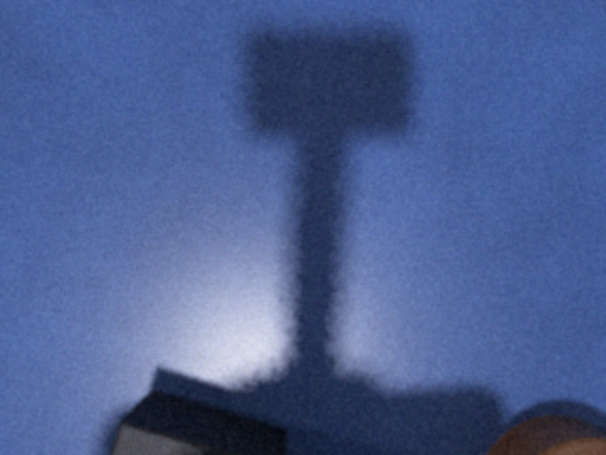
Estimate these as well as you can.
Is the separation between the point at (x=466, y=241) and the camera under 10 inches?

Yep

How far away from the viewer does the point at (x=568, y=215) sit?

8.0 inches

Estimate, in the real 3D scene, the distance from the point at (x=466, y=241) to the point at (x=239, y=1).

3.5 inches

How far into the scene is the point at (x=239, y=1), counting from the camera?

8.1 inches

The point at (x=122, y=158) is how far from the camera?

8.0 inches

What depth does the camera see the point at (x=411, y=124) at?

8.1 inches

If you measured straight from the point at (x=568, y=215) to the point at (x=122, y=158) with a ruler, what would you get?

4.9 inches

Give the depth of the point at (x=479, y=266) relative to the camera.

8.0 inches

